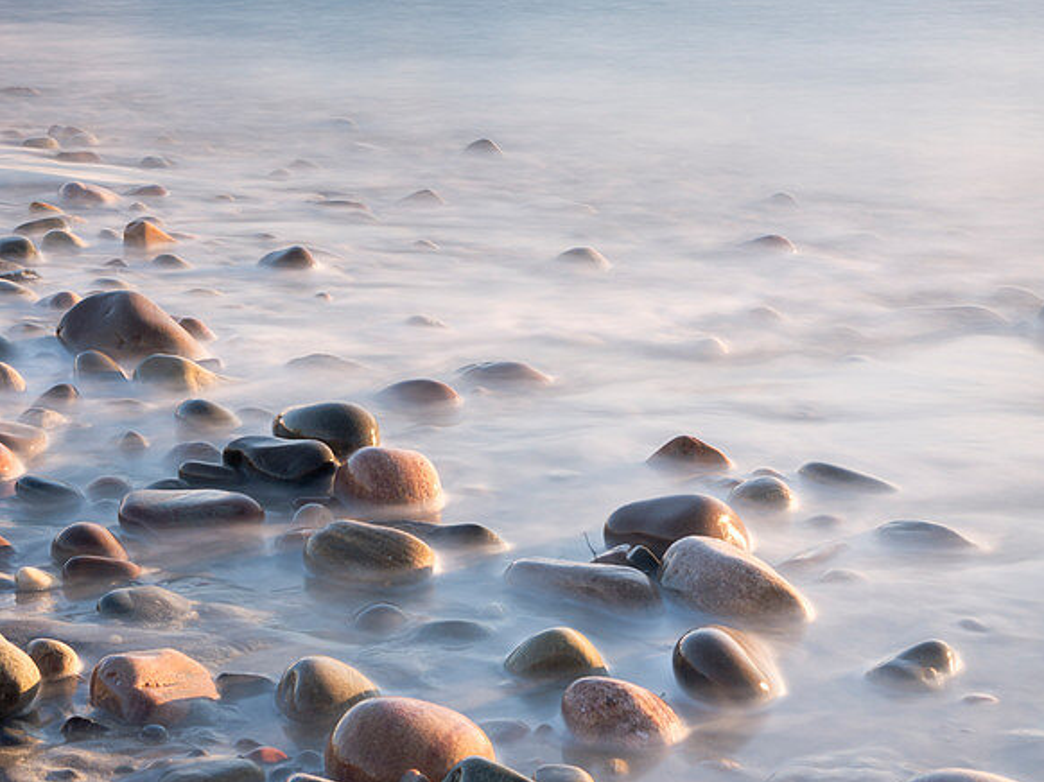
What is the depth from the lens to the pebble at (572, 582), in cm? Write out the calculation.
Edges: (504, 572), (659, 593)
Actual size across the line of sight ≈ 32.2 cm
Size in pixels = √((659 - 504)² + (593 - 572)²) = 156 px
Focal length ≈ 1300 px
Depth = focal length × actual size / size in pixels = 1300 × 32.2 / 156 = 268.3 cm
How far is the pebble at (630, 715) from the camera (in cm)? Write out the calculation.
Edges: (561, 702), (686, 733)
Actual size across the line of sight ≈ 21.9 cm
Size in pixels = √((686 - 561)² + (733 - 702)²) = 129 px
Depth = focal length × actual size / size in pixels = 1300 × 21.9 / 129 = 220.7 cm
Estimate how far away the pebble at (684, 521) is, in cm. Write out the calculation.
Edges: (603, 539), (743, 522)
Actual size across the line of sight ≈ 31.8 cm
Size in pixels = √((743 - 603)² + (539 - 522)²) = 141 px
Depth = focal length × actual size / size in pixels = 1300 × 31.8 / 141 = 293.2 cm
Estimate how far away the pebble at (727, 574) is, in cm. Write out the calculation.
Edges: (661, 565), (812, 609)
Actual size across the line of sight ≈ 32.0 cm
Size in pixels = √((812 - 661)² + (609 - 565)²) = 157 px
Depth = focal length × actual size / size in pixels = 1300 × 32.0 / 157 = 265.0 cm
